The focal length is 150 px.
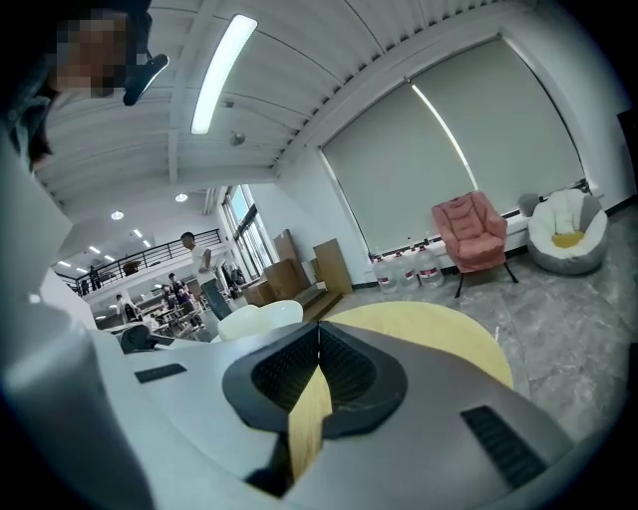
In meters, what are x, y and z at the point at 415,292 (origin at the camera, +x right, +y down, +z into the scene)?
(1.128, 0.495, 1.576)

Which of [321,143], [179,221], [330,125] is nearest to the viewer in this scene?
[330,125]

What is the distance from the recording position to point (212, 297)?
1933 mm

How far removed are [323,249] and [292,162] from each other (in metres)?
1.711

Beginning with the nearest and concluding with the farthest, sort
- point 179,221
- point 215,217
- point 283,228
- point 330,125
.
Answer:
1. point 330,125
2. point 283,228
3. point 179,221
4. point 215,217

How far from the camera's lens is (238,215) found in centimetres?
504.6

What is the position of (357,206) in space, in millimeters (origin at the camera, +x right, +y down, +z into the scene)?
(578, -670, 2220)

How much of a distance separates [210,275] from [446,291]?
3043 millimetres

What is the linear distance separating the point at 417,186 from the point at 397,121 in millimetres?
896

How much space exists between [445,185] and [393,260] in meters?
1.097

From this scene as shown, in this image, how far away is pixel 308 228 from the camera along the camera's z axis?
279.8 cm

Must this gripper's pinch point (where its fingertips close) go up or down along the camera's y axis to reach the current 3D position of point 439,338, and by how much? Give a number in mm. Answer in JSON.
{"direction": "down", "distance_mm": 132}

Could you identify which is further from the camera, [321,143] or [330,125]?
[321,143]

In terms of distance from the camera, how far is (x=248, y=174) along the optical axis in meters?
2.482

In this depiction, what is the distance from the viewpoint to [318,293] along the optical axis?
102.17 inches

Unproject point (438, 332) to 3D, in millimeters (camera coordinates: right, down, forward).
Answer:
(261, 181, 258)

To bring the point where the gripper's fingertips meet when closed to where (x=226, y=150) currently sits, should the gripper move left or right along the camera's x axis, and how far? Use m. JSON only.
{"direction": "left", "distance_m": 1.393}

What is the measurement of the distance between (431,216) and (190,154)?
10.696ft

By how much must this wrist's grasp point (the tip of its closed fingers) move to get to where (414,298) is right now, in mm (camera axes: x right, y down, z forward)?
(1063, 482, 1378)

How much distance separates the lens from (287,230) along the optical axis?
2948 mm

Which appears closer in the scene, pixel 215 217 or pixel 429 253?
pixel 429 253

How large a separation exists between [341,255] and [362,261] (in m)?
0.376

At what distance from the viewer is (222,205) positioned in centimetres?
510.8

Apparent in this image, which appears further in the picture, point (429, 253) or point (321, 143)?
point (321, 143)

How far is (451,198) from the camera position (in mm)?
1356

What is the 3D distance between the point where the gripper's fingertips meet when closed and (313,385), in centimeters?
27.8

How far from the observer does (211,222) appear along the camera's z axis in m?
5.187
